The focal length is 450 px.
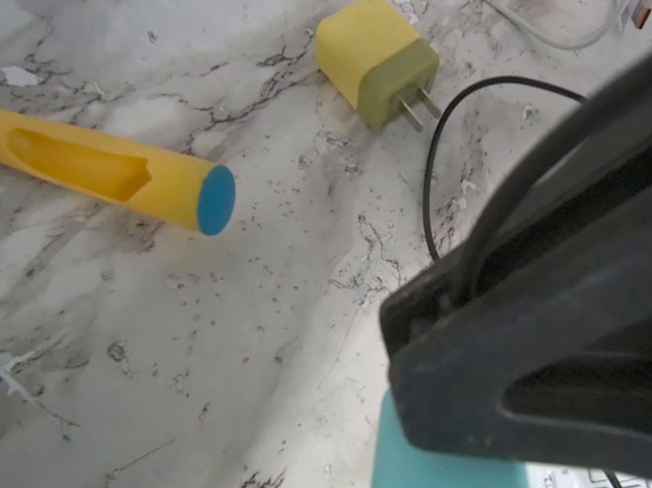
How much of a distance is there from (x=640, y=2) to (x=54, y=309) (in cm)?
36.9

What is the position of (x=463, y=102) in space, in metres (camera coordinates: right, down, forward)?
(0.076, -0.072, 0.242)

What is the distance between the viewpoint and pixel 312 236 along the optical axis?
0.21 m

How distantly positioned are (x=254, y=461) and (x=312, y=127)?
0.469ft

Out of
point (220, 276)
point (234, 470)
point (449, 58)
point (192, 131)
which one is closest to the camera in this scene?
point (234, 470)

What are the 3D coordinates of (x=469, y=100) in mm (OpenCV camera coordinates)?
(80, -74, 243)

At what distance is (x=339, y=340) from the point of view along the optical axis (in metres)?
0.20

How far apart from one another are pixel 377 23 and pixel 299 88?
0.05 meters

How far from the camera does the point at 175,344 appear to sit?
0.632 ft

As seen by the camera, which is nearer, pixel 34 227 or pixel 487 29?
pixel 34 227

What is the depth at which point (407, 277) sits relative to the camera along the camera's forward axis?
206 mm

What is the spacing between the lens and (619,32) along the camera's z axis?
0.27m

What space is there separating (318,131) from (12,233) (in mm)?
125

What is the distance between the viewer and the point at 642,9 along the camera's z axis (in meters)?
0.28

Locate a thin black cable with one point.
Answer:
(427, 183)

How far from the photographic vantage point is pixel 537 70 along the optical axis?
0.26 meters

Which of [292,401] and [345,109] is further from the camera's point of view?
[345,109]

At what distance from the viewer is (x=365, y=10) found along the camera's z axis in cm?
22.4
